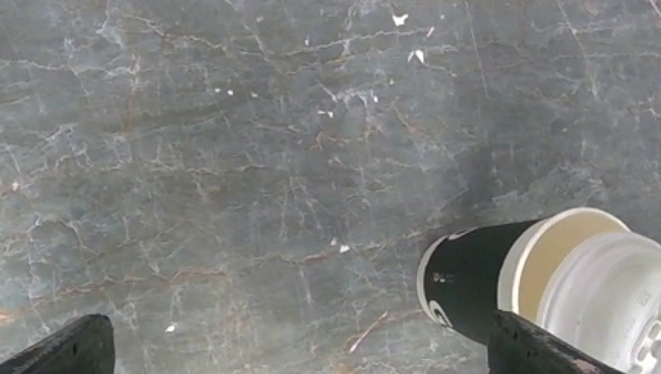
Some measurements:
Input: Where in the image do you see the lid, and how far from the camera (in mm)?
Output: [621, 314], 302 mm
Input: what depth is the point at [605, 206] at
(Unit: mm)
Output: 480 mm
